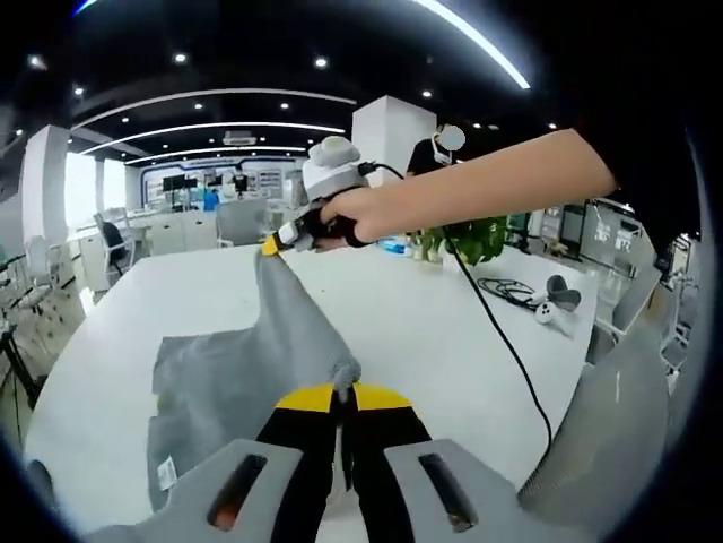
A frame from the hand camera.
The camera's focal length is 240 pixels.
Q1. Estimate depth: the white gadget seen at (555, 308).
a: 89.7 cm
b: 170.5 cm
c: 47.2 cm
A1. c: 47.2 cm

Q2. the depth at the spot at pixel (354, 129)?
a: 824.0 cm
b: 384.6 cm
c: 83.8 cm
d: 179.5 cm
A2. b: 384.6 cm

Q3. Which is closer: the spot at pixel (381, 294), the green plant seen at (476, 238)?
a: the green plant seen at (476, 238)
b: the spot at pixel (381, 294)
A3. b: the spot at pixel (381, 294)

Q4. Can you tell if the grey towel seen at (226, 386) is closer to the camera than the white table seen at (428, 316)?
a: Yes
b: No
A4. a: Yes

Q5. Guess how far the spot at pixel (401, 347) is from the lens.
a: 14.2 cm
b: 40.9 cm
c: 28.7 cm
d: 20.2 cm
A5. b: 40.9 cm

